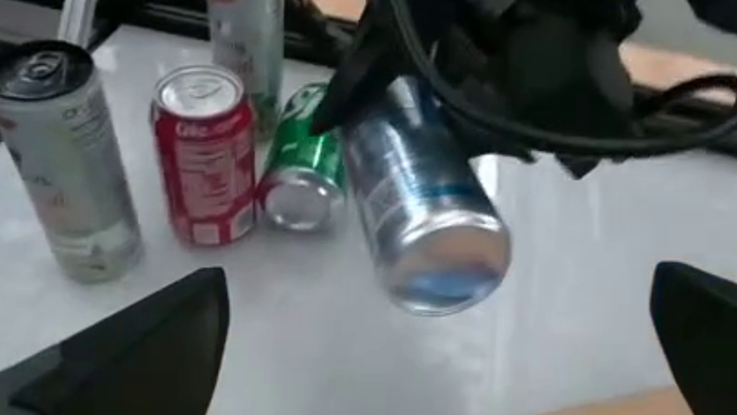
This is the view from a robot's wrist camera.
Q: Camera-to-can at (40, 75) range?
1: 118.9 centimeters
2: 16.1 centimeters
3: 61.1 centimeters
4: 31.4 centimeters
A: 4
Q: How long is the can at (40, 75) in actual size?
1: 7.2 centimeters
2: 34.5 centimeters
3: 15.8 centimeters
4: 3.3 centimeters
A: 3
